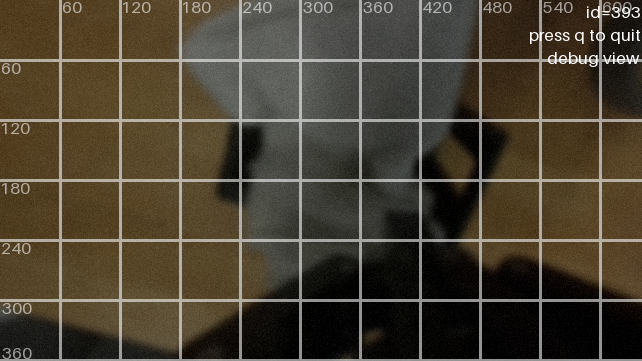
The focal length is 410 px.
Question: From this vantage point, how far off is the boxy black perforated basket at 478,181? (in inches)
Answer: approximately 8.0 in

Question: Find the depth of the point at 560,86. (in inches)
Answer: approximately 12.3 in

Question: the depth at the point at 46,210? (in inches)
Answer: approximately 15.3 in

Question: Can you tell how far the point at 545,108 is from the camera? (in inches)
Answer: approximately 12.6 in

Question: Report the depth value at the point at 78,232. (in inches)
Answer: approximately 15.5 in

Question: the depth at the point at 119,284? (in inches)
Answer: approximately 16.2 in

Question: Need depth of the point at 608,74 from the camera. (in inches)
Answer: approximately 11.2 in

